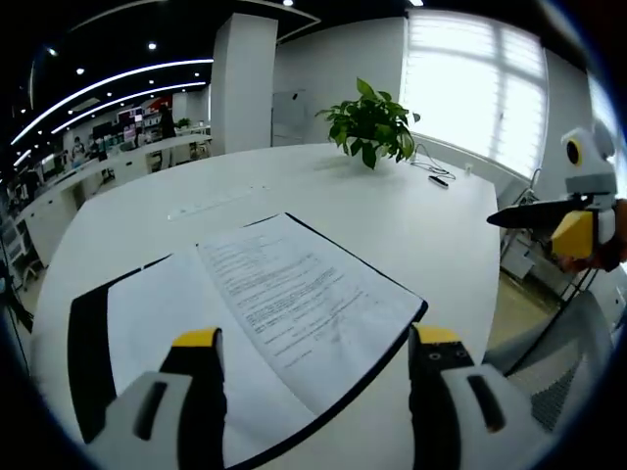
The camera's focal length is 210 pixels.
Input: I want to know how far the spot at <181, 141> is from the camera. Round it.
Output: The spot at <181, 141> is at a depth of 74 in.
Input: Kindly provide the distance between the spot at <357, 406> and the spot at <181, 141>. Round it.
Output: A straight line from the spot at <357, 406> to the spot at <181, 141> would be 106 in long.
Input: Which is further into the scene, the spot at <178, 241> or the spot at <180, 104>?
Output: Comparing how far the spot at <178, 241> and the spot at <180, 104> are from the camera, the farther is the spot at <180, 104>.
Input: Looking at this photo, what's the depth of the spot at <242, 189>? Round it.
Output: The estimated depth of the spot at <242, 189> from the camera is 21 in.
